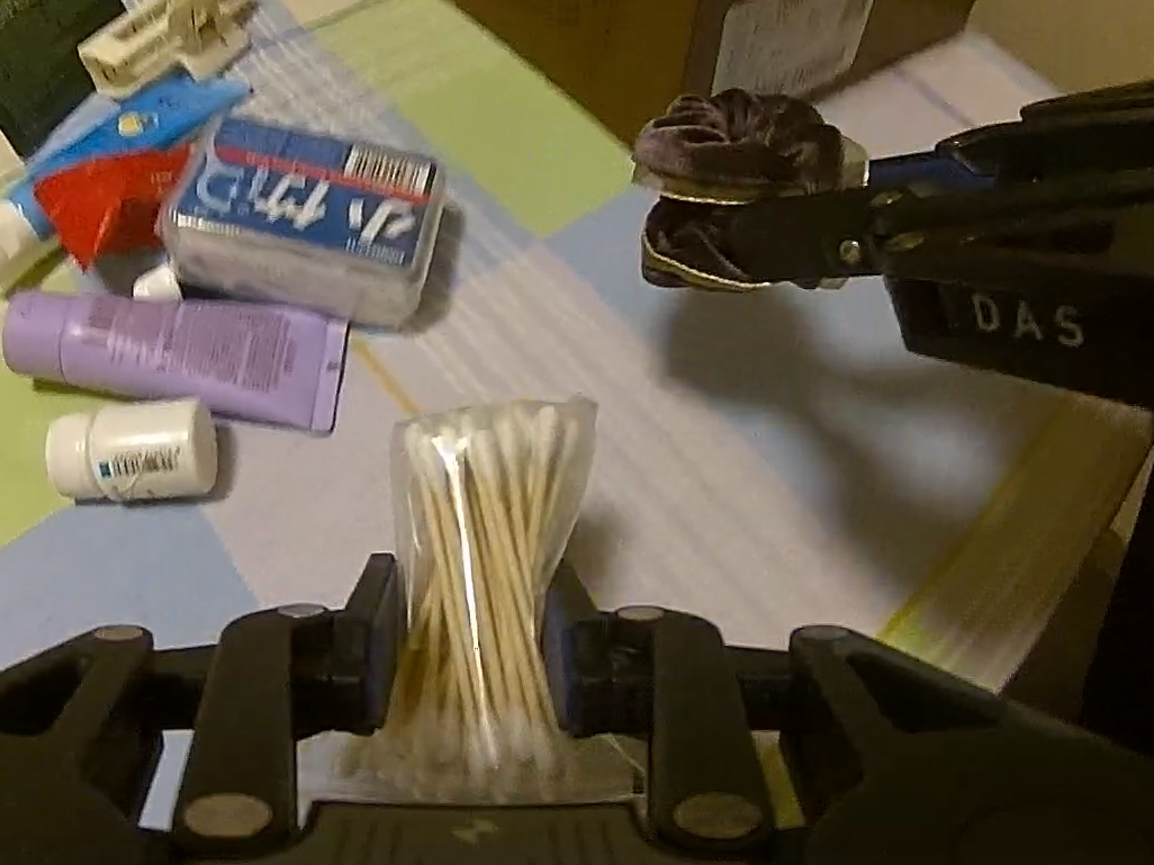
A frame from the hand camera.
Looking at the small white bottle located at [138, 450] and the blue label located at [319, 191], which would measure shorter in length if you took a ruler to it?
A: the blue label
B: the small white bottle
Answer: B
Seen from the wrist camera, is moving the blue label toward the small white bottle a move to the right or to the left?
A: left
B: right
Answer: A
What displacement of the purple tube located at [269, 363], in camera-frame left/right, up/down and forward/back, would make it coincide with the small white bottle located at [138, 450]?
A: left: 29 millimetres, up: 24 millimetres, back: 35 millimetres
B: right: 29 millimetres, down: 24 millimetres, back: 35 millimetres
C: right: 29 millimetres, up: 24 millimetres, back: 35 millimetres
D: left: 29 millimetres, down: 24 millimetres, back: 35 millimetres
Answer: D
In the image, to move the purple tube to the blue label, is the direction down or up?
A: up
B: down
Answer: A
